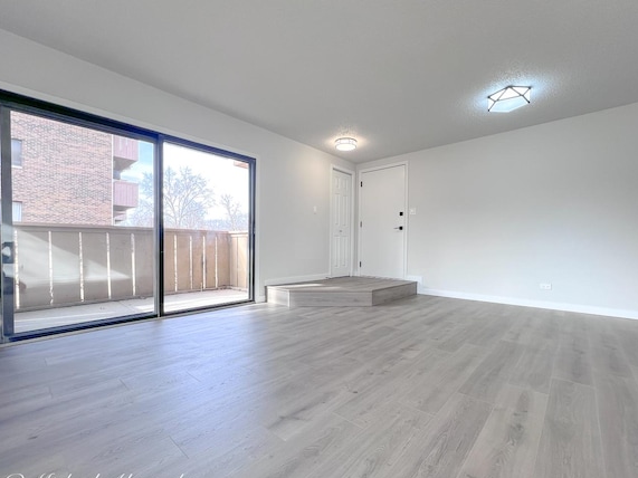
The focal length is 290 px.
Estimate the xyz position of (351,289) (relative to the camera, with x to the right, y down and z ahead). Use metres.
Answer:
(0.50, 0.79, 4.41)

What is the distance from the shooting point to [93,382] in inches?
72.9

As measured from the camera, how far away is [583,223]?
3919 mm

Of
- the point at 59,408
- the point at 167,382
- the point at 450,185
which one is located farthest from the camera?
the point at 450,185

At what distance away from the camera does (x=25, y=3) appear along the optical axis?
7.50 ft

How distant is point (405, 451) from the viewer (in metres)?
1.23

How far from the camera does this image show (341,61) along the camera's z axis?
289cm

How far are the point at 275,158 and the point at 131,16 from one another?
2596 millimetres

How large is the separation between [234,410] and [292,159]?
13.9 feet

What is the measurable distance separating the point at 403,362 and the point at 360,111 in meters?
3.18

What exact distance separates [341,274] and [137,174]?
13.3ft

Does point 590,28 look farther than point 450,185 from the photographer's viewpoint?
No

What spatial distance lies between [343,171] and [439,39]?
3.69m

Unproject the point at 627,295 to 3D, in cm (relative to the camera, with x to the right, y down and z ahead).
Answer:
(394, 73, 362)

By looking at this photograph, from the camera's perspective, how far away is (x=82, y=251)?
308cm

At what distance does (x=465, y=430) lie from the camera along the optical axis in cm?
138

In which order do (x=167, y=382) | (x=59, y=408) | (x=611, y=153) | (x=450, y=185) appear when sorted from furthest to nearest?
(x=450, y=185), (x=611, y=153), (x=167, y=382), (x=59, y=408)

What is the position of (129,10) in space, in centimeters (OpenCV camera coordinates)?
(-147, -176, 233)

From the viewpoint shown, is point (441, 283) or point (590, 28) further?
point (441, 283)

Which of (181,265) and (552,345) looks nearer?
(552,345)

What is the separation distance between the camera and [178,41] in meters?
2.66

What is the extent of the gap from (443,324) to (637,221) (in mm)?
2836

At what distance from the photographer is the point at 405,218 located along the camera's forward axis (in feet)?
18.7
